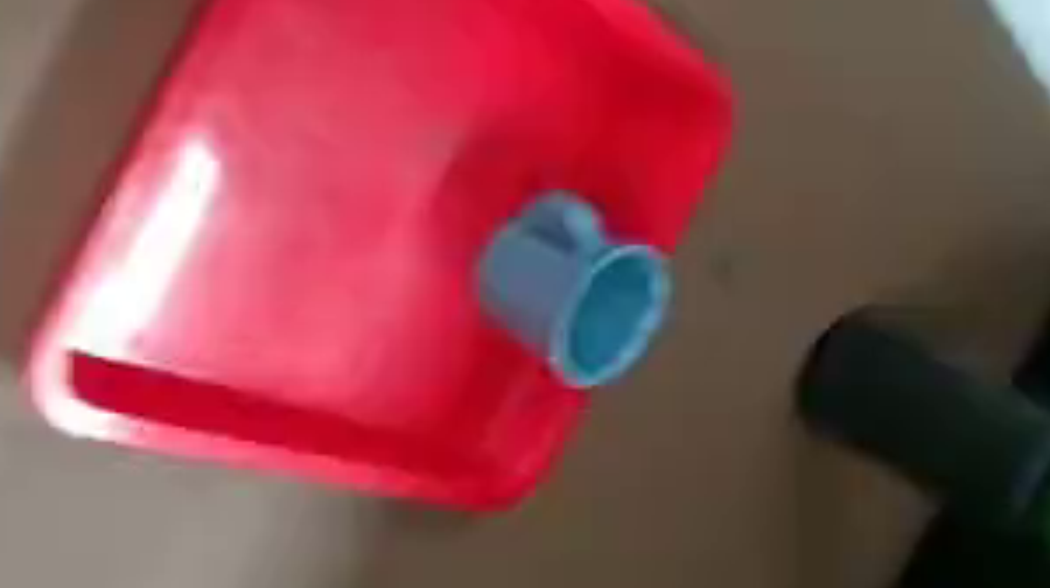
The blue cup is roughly 6.4cm across.
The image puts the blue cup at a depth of 64.7cm.
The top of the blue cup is 7.2cm above the tabletop.
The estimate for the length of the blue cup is 9.3cm.
